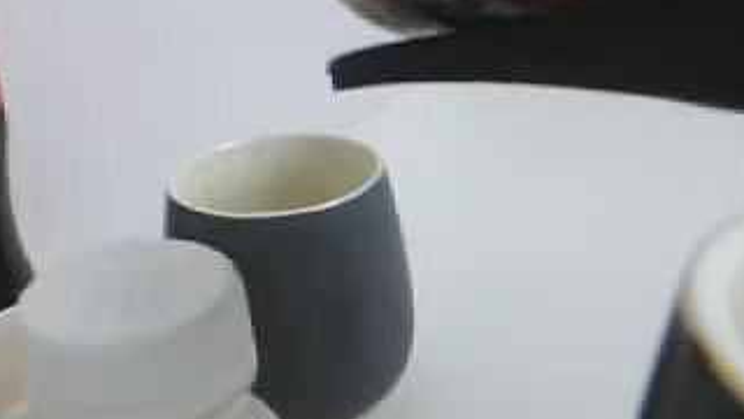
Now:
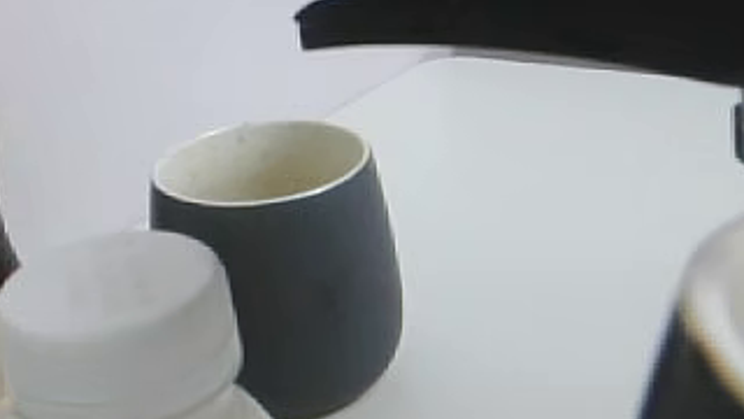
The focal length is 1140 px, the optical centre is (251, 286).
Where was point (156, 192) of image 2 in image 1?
[172, 202]
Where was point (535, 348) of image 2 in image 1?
[548, 363]
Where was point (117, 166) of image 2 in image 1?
[131, 179]
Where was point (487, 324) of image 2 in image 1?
[499, 339]
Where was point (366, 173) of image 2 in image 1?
[380, 187]
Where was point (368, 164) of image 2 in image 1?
[382, 178]
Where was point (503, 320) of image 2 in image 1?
[515, 335]
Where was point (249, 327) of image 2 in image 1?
[265, 336]
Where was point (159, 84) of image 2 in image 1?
[175, 96]
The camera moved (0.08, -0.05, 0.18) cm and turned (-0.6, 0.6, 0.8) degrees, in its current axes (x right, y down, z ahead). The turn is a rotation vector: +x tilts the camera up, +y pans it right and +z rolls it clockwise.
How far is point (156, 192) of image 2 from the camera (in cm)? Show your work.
Same point in image 1: (172, 202)
Lens distortion: small
Without the rotation = (172, 202) rotated by (0.6, -0.6, -0.8) degrees = (159, 191)
Shift in x = 159 - 156 = 3 px, too small to triangulate
Estimated depth ~ 39.0 cm
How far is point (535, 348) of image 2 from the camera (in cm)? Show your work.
Same point in image 1: (548, 363)
Lens distortion: small
Without the rotation = (548, 363) rotated by (0.6, -0.6, -0.8) degrees = (536, 347)
Shift in x = 536 - 535 = 1 px, too small to triangulate
Estimated depth ~ 41.5 cm
